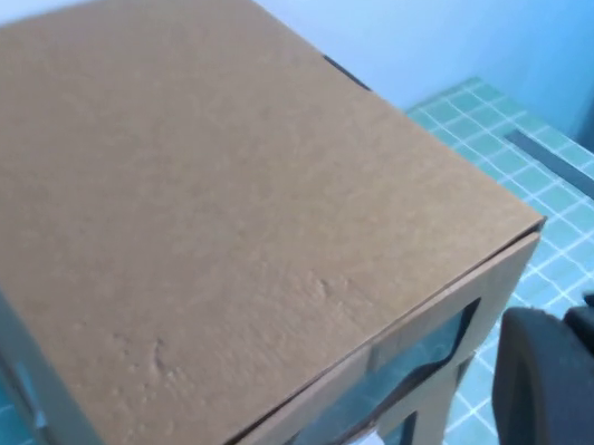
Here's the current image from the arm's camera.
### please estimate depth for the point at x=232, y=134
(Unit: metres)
0.404 metres.

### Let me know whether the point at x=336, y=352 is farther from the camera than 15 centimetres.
Yes.

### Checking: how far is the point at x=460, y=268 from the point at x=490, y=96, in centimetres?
64.8 centimetres.

